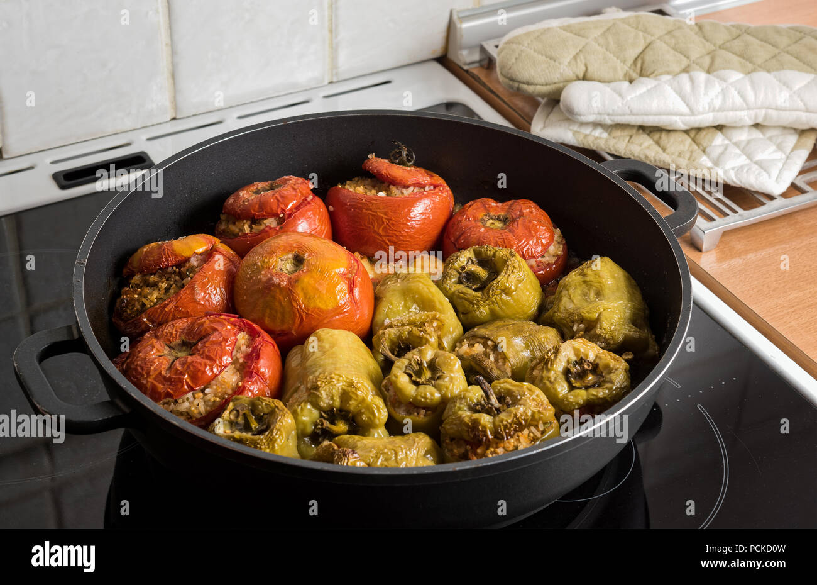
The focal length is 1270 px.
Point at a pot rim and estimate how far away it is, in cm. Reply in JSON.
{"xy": [391, 473], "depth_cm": 57.2}
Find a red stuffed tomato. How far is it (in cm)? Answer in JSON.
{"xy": [203, 364], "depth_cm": 65.6}
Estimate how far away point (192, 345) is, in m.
0.674
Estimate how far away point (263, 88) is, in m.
0.954
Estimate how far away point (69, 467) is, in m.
0.715
